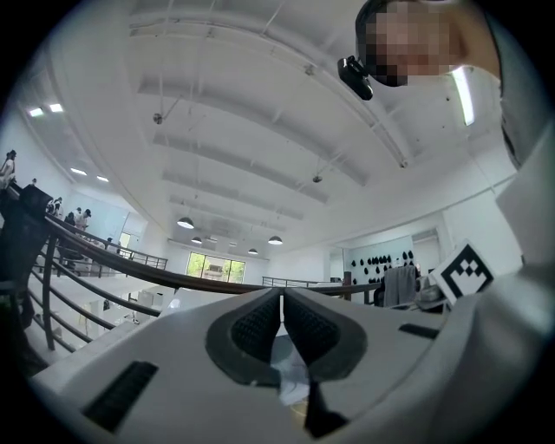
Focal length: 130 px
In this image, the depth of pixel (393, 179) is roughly 8.4 feet.
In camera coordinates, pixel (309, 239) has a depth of 16.0 feet.
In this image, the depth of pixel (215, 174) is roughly 11.9 feet.
